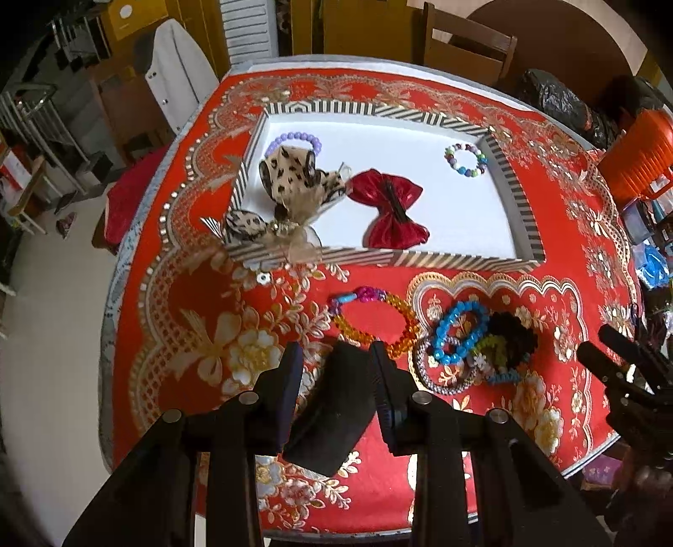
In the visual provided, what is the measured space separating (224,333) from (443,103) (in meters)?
0.51

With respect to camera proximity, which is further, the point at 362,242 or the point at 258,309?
the point at 362,242

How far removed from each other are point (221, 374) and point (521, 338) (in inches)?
11.31

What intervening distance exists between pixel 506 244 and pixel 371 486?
0.29 m

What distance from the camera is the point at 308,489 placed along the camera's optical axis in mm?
166

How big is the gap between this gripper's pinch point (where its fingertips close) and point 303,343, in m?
0.09

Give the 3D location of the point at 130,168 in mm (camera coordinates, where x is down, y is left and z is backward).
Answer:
(-459, 826, -710)

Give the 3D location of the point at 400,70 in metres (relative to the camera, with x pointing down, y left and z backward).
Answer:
(-0.464, -0.138, -0.411)

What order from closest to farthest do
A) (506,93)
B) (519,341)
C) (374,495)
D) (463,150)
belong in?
(374,495) → (519,341) → (463,150) → (506,93)

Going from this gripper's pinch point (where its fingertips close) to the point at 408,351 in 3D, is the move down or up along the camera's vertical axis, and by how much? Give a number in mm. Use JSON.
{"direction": "down", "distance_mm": 25}

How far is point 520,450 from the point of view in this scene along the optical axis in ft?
0.16

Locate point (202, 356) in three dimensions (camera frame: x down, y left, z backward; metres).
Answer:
(0.066, 0.121, -0.203)

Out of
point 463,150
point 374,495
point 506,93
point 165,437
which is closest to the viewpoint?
point 165,437

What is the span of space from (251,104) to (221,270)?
0.30m

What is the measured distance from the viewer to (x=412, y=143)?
1.006 ft

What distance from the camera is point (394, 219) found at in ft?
0.78

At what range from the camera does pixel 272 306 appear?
223mm

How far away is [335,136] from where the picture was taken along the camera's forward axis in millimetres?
302

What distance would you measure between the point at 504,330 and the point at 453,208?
14.7 cm

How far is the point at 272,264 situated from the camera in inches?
9.34

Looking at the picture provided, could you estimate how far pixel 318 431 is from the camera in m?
0.17

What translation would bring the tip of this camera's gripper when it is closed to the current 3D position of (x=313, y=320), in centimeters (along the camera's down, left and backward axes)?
(-0.2, 2.0, -9.0)

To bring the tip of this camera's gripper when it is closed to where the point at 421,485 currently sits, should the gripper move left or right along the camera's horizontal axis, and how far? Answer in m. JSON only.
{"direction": "right", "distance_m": 0.021}

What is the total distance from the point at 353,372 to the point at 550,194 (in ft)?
1.42

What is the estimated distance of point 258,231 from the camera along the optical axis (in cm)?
21.4

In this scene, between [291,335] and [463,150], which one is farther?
[463,150]

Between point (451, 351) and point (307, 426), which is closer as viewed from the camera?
point (307, 426)
